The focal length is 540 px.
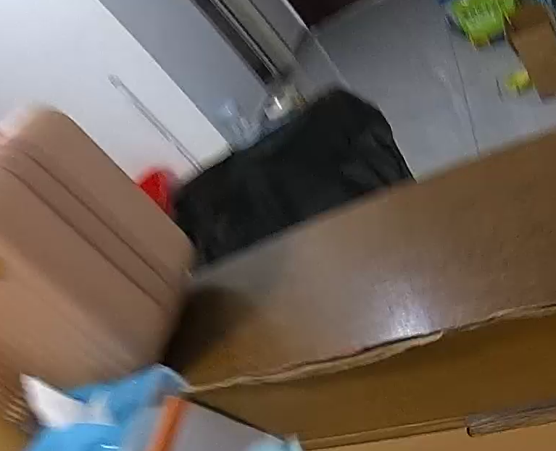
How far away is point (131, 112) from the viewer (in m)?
2.728

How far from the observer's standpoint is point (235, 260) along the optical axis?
50.8 centimetres

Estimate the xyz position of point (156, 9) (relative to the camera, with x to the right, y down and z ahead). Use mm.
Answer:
(-642, -1219, 2761)

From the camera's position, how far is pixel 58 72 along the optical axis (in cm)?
261.1

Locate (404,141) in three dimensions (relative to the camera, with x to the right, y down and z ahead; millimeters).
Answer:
(507, -357, 2156)

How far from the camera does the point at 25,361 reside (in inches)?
16.46

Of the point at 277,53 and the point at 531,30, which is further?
the point at 277,53

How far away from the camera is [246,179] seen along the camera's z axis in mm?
1091

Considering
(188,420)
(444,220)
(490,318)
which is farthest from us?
(444,220)

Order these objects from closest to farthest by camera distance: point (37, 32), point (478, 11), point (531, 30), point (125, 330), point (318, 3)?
point (125, 330) < point (531, 30) < point (478, 11) < point (37, 32) < point (318, 3)

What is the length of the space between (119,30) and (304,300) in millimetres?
2416

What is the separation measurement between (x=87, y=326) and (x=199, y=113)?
240.7 centimetres

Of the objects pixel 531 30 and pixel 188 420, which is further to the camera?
pixel 531 30

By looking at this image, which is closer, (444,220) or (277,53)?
(444,220)

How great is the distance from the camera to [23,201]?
36.0 cm

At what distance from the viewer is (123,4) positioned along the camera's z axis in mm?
2515

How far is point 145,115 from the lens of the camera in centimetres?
272.9

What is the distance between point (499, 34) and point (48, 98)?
7.453 ft

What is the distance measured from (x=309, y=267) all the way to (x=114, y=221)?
0.161m

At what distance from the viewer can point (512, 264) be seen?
29.6 centimetres

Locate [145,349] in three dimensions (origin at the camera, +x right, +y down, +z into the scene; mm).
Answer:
(-105, 95, 407)

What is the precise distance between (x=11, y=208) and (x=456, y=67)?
7.773 ft

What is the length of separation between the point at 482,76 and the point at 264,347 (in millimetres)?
2113
